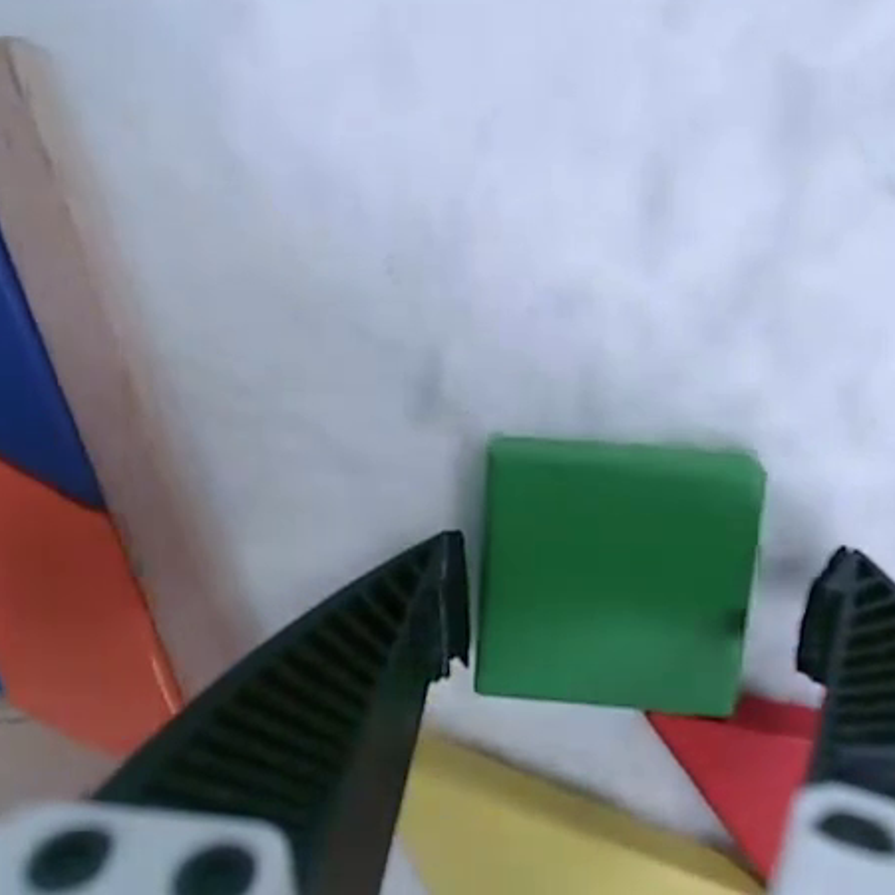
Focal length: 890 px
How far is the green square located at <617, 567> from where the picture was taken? Approximately 11.7cm.
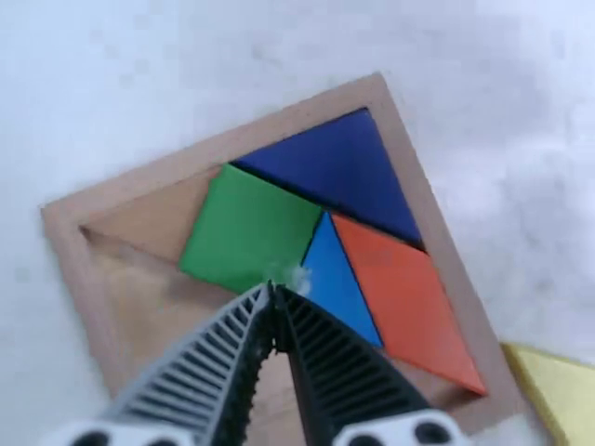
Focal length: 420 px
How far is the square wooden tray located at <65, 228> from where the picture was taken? Approximately 13.6cm.
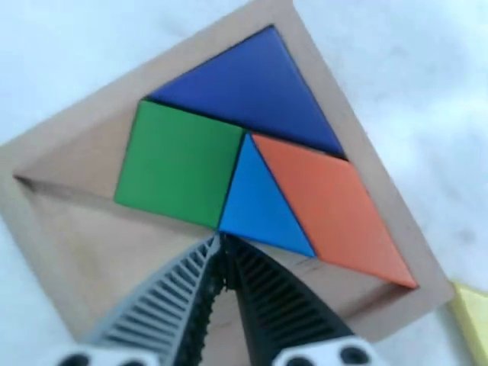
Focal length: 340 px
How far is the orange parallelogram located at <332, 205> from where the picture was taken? Approximately 12.1cm.
